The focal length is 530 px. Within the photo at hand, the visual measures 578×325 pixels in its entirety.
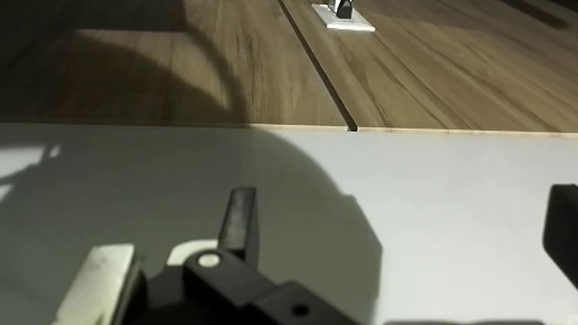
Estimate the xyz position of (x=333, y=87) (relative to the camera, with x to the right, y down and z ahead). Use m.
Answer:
(0.052, -0.088, 0.616)

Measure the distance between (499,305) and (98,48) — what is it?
546mm

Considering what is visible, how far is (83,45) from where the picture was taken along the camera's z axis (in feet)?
2.204

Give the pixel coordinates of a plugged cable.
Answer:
[343, 12]

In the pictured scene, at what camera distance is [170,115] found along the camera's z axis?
51.6 cm

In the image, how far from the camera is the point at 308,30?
0.825 m

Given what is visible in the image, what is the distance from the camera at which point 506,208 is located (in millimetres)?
437

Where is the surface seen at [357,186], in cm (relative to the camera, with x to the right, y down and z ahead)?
(5.7, 2.0, 44.3)

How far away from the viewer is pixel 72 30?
0.720 meters

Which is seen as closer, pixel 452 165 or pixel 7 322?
pixel 7 322

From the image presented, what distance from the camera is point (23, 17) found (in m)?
0.747

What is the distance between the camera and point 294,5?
37.83 inches

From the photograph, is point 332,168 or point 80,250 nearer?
point 80,250

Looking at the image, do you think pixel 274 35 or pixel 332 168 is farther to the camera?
pixel 274 35

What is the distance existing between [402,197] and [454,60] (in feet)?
1.306

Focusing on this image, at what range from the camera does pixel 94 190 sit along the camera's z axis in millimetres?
405

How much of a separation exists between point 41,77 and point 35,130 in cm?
12.7

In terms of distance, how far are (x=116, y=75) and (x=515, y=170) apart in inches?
16.79
